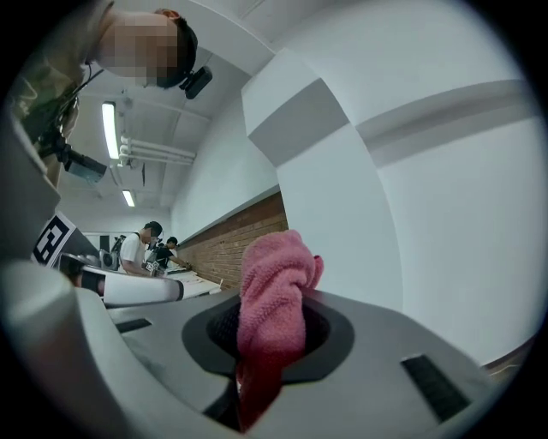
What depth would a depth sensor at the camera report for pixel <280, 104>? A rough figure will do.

41 centimetres

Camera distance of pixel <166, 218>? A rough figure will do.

369 centimetres

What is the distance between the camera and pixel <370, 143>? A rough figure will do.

47 centimetres

